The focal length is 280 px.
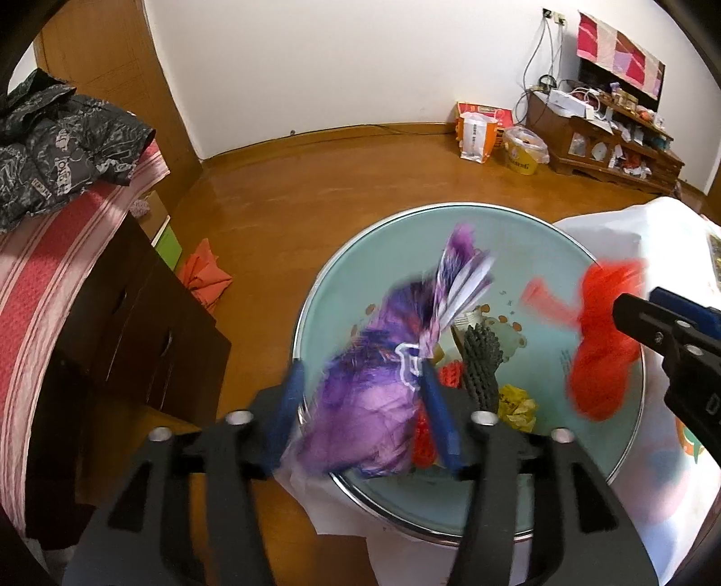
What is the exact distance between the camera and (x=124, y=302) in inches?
14.93

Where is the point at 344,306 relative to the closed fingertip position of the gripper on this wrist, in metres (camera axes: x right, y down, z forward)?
(-0.011, -0.028, 0.067)

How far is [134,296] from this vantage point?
1.339 feet

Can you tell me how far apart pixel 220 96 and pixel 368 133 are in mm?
1074

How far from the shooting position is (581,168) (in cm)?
115.9

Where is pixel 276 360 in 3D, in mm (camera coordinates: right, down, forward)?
(-257, 195, 811)

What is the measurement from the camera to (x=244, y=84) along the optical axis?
1.288 metres

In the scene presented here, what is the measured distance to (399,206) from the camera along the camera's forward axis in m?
1.172

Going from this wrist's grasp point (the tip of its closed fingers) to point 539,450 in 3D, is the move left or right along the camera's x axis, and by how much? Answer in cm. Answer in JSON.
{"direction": "right", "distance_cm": 5.4}

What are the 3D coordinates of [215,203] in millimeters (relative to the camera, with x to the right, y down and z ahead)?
(-847, -542, 1401)

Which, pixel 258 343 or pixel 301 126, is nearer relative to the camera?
pixel 258 343

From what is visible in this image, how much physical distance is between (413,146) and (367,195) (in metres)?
0.580

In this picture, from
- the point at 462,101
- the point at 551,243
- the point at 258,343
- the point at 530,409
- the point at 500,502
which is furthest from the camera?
the point at 462,101

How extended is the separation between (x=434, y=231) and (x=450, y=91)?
68.94 inches

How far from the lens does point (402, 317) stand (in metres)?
0.122

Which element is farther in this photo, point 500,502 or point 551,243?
point 551,243

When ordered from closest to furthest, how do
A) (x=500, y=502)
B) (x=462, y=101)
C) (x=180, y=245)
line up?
(x=500, y=502) → (x=180, y=245) → (x=462, y=101)

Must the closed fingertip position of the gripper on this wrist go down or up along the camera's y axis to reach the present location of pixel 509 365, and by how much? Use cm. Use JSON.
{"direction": "down", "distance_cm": 4.4}

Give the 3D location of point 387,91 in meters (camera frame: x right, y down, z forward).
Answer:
(0.165, -1.277, 1.383)

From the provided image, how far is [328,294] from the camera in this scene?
169 mm

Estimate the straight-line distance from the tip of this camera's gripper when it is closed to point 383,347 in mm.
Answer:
26

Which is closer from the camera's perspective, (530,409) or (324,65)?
(530,409)

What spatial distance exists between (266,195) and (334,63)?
3.053 ft

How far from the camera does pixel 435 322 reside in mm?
119

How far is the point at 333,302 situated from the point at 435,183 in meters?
1.268

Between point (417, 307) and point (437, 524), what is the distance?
0.104 m

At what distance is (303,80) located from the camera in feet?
4.312
